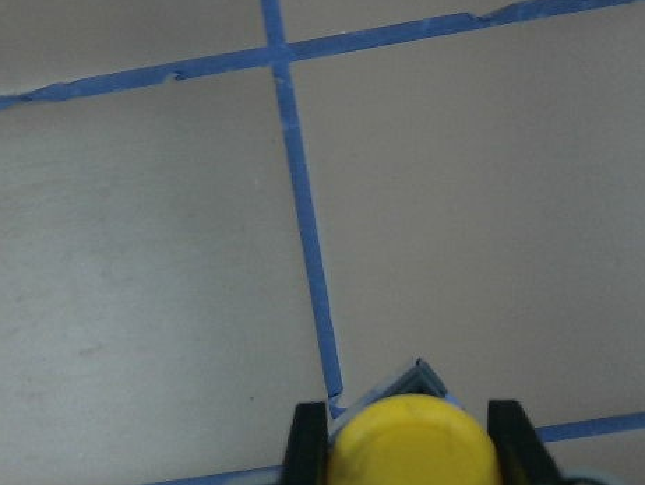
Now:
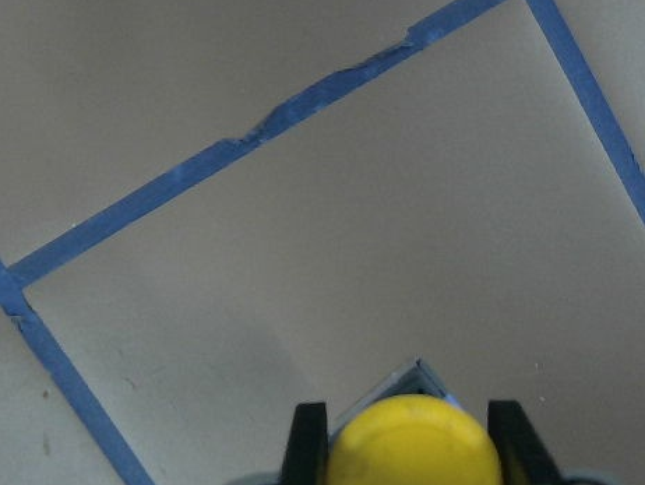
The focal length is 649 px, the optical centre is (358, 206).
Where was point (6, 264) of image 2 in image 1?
[287, 41]
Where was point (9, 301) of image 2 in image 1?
[278, 66]
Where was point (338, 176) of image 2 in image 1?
[533, 69]
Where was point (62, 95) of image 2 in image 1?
out of view
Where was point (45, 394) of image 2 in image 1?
[274, 140]
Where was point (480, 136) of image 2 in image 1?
[644, 80]
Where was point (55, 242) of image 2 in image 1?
[325, 38]
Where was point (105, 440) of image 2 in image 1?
[299, 189]
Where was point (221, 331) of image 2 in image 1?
[408, 145]
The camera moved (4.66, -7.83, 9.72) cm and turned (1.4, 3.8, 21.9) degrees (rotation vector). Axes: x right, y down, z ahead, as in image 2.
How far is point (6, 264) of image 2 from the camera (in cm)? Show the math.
Match in image 1: (287, 41)
Lens distortion: small
Without the rotation = (287, 41) rotated by (-1.4, -3.8, -21.9) degrees = (190, 102)
Shift in x = 190 - 6 = 184 px
Pixels from centre = 190 - 358 = -168 px
Depth = (focal length * move right - pixels from centre * move ahead) / shift = (649 * 4.66 - (-168) * 9.72) / 184 = (3024.34 - (-1632.96)) / 184 = 4657.3 / 184 = 25.3 cm
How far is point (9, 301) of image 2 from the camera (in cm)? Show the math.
Match in image 1: (278, 66)
Lens distortion: small
Without the rotation = (278, 66) rotated by (-1.4, -3.8, -21.9) degrees = (191, 129)
Shift in x = 191 - 9 = 182 px
Pixels from centre = 191 - 358 = -167 px
Depth = (focal length * move right - pixels from centre * move ahead) / shift = (649 * 4.66 - (-167) * 9.72) / 182 = (3024.34 - (-1623.24)) / 182 = 4647.58 / 182 = 25.5 cm
